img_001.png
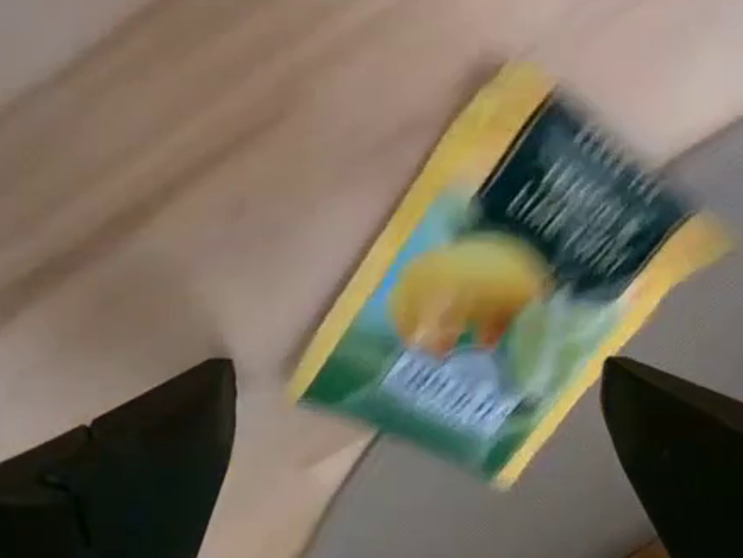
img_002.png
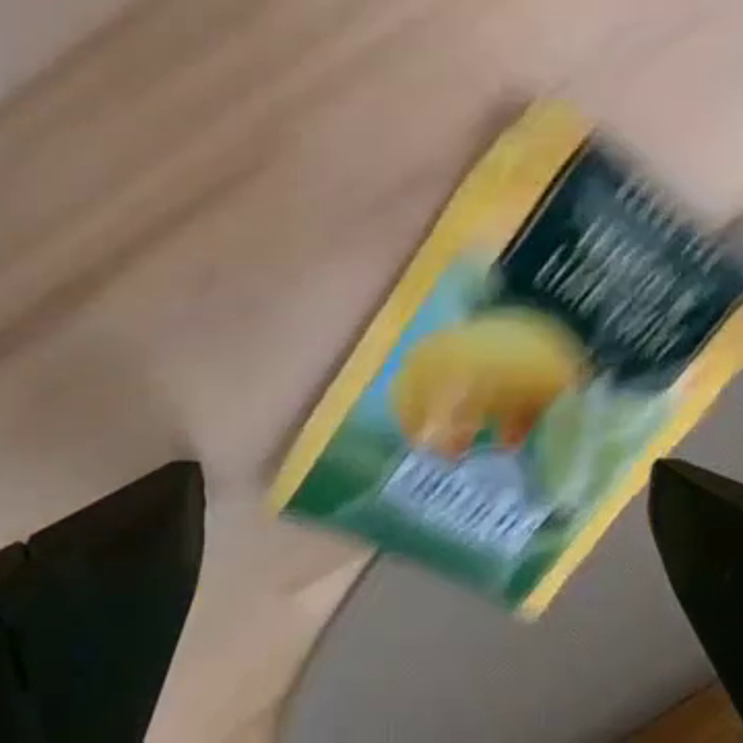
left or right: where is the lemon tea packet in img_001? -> right
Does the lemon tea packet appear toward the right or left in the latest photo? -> right
